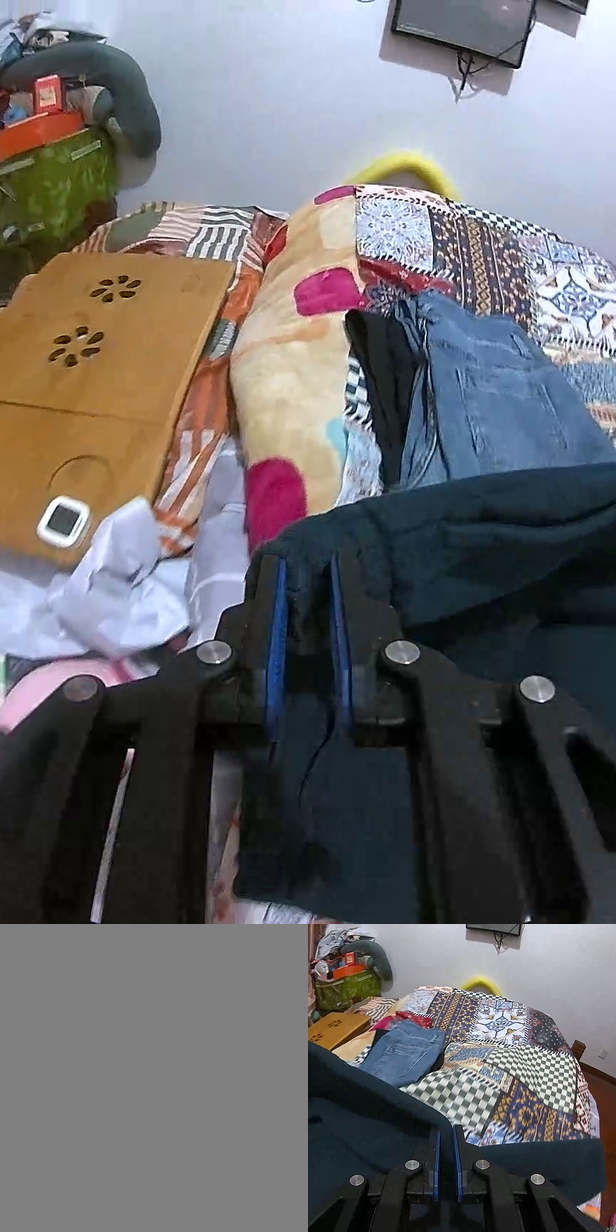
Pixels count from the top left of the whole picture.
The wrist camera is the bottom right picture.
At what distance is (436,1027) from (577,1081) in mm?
508

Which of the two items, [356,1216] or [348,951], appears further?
[348,951]

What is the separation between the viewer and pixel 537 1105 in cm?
38.0

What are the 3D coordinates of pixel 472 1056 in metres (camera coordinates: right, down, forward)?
(0.026, -0.050, 0.426)

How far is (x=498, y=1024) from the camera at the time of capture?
0.629 m

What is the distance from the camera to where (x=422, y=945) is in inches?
46.07

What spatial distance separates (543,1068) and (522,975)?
106.9 cm

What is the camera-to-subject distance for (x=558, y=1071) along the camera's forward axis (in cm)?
45.3

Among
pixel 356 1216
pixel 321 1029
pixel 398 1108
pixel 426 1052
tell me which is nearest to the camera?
pixel 356 1216

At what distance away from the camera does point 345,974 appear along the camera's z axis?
3.351ft

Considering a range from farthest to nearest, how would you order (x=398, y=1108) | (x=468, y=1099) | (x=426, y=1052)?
(x=426, y=1052), (x=468, y=1099), (x=398, y=1108)

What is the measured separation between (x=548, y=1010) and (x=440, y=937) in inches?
41.92

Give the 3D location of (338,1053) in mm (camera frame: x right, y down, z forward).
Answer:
(-402, -86, 472)

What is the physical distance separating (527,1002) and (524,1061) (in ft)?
3.555

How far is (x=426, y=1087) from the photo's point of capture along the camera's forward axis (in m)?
0.328

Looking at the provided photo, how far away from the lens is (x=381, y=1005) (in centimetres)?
91.6

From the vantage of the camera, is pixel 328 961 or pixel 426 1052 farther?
pixel 328 961

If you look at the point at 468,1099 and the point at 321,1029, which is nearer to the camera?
the point at 468,1099

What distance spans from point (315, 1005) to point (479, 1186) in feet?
6.516

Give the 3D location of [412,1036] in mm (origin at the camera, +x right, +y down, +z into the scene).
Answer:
(-151, -130, 521)

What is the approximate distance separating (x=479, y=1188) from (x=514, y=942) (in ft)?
4.844

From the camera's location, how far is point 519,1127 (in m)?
0.335

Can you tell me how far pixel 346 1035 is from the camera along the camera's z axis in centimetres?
60.8
